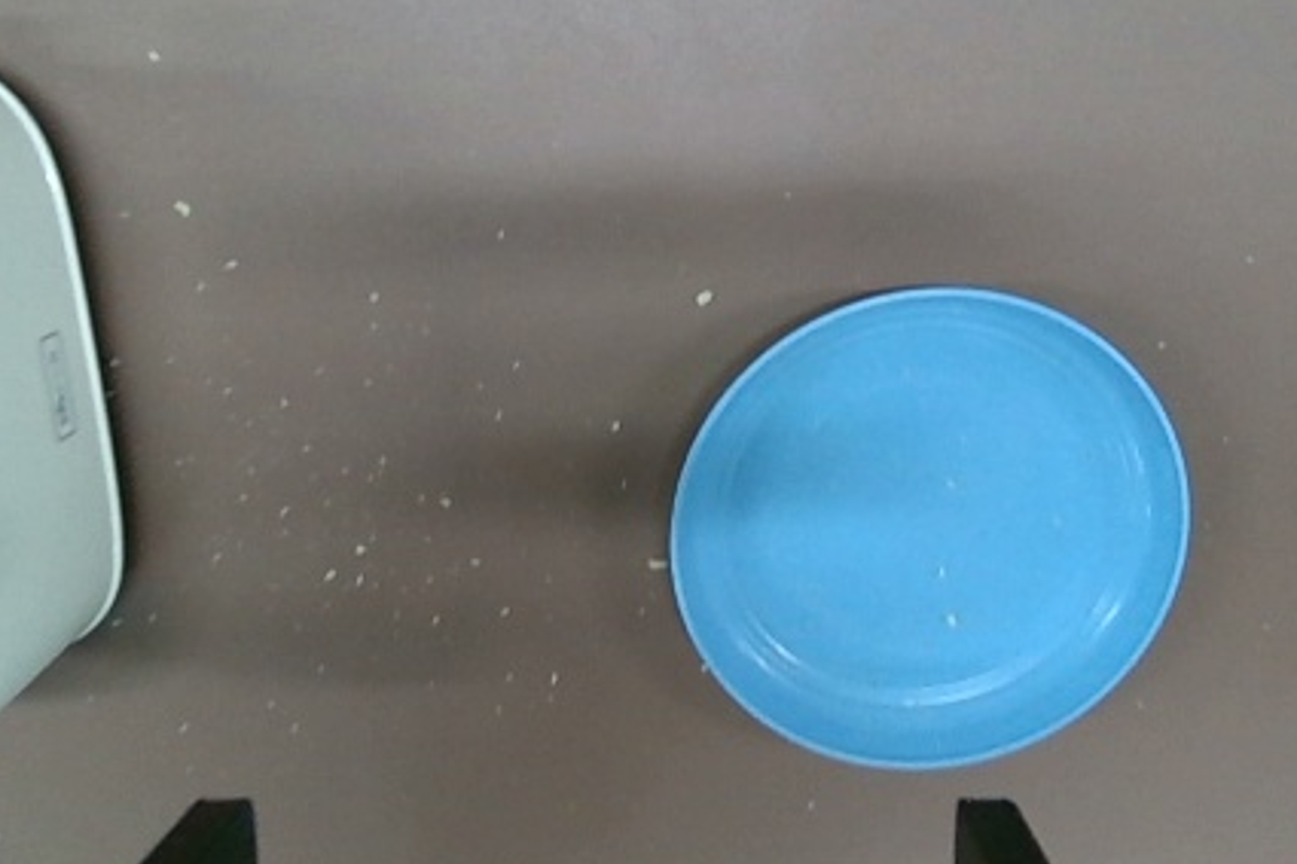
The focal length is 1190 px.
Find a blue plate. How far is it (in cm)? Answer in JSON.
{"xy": [929, 554], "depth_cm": 47.3}
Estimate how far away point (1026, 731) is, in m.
0.479
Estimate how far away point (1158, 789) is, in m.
0.512
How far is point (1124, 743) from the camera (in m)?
0.505
